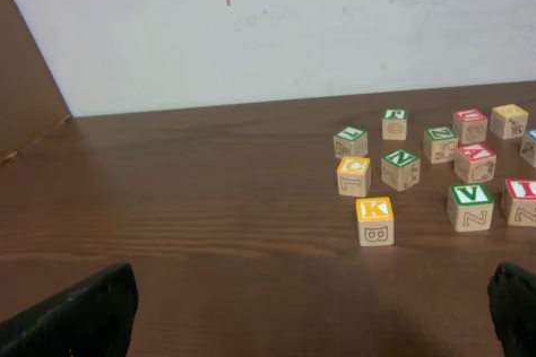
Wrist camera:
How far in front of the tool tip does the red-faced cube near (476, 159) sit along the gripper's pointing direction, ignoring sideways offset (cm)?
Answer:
25.3
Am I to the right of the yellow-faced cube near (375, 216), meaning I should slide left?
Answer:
no
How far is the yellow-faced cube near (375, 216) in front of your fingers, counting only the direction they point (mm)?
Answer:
185
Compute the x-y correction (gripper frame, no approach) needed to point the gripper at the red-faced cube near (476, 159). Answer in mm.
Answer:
right by 166 / down by 93
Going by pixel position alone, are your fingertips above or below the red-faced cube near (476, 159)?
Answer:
below
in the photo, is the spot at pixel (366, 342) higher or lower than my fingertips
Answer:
lower
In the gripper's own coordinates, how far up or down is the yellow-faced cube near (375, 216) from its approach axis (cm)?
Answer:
down by 11.2
